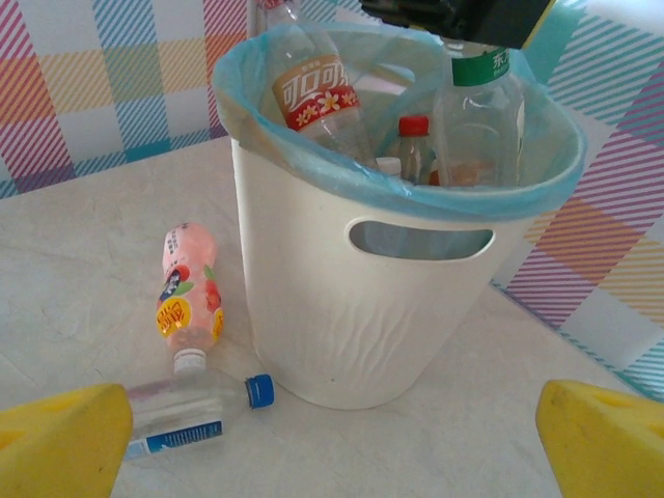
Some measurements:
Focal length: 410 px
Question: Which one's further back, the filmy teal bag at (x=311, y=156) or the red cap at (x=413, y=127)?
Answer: The red cap.

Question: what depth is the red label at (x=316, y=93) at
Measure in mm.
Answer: Approximately 309 millimetres.

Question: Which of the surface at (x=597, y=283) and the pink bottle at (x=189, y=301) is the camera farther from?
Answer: The surface at (x=597, y=283).

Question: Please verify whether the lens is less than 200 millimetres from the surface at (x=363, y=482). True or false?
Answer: False.

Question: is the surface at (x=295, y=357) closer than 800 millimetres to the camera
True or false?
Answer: True.

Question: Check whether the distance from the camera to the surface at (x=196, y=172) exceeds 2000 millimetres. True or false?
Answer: False.

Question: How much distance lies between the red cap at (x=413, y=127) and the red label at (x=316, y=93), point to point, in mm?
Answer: Approximately 142 millimetres.

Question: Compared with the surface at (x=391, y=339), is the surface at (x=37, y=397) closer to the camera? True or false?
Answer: False.

